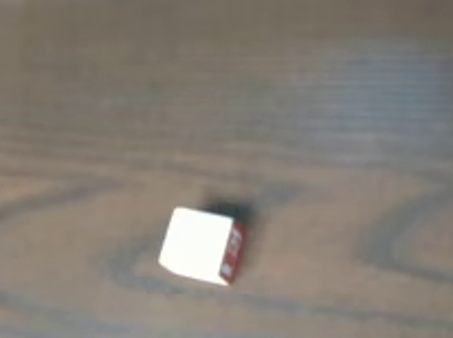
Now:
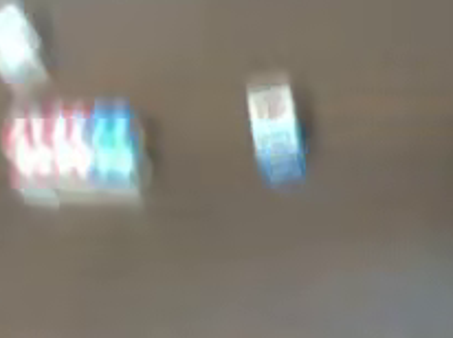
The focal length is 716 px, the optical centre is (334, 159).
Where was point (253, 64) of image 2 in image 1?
out of view
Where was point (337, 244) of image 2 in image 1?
[303, 38]
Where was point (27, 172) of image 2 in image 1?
out of view
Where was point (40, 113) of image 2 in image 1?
out of view
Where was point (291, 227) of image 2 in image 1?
[254, 19]
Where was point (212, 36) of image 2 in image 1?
out of view
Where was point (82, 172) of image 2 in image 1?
out of view
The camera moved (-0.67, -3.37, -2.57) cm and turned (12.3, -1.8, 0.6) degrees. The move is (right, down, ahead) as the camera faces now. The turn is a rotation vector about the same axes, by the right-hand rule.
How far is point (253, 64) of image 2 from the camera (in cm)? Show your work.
Same point in image 1: out of view, so can't triangulate
Estimated depth ~ 53.6 cm
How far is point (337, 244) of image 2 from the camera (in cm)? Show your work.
Same point in image 1: (303, 38)
Lens distortion: small
Corrected for the turn = (303, 38) rotated by (-12.3, 1.8, -0.6) degrees = (325, 193)
Disparity in y = 193 - 244 = -51 px
Pixels from centre = 193 - 159 = 34 px
Depth = (focal length * move down - pixels from centre * move ahead) / disparity = (716 * (-3.37) - 34 * (-2.57)) / (-51) = (-2412.92 - (-87.38)) / (-51) = -2325.54 / (-51) = 45.6 cm
